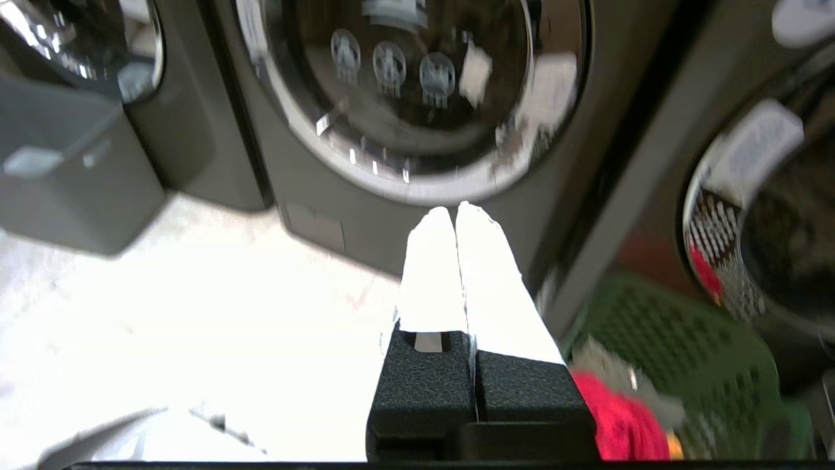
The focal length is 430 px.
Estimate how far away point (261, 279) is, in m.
1.065
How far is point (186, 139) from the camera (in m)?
1.007
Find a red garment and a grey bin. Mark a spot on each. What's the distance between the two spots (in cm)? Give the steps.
Red garment: pixel (630, 436), depth ≈ 67.9 cm
Grey bin: pixel (82, 194), depth ≈ 93.4 cm
Gap across the image ≈ 116.2 cm
Depth gap = 93.4 − 67.9 = 25.5 cm
Distance = √(gap across the image² + depth gap²) = √(116.2² + 25.5²) = 119.0 cm
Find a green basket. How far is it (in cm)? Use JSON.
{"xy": [700, 353], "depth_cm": 75.5}
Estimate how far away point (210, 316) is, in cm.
99.7
